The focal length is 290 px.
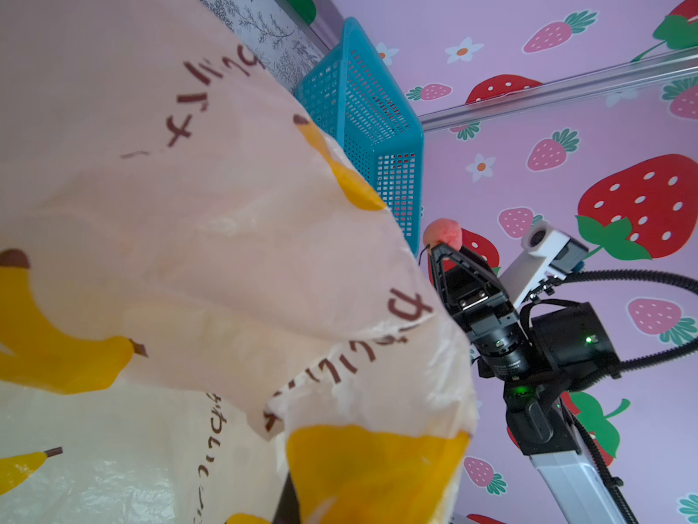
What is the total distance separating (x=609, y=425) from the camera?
0.641 meters

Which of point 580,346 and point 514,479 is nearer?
point 580,346

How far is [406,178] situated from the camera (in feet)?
2.165

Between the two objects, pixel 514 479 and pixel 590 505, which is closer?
pixel 590 505

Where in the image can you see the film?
(136,226)

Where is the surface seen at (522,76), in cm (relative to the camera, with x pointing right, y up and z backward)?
(35.1, 35.4, -66.0)

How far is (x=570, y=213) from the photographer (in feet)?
2.245

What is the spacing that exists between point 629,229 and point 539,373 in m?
0.460

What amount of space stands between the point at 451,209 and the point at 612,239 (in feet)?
1.023

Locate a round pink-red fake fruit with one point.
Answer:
(442,232)

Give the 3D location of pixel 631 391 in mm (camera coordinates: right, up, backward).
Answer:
(548, -237, -629)

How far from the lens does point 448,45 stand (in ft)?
1.854

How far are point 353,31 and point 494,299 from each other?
33.8 centimetres

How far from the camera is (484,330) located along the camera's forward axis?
332 millimetres

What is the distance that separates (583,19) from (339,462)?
2.348 ft

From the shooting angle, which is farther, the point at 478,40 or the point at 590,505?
the point at 478,40

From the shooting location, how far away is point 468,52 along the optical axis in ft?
1.918

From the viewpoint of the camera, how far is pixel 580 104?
26.98 inches

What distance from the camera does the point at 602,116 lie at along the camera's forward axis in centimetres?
66.9
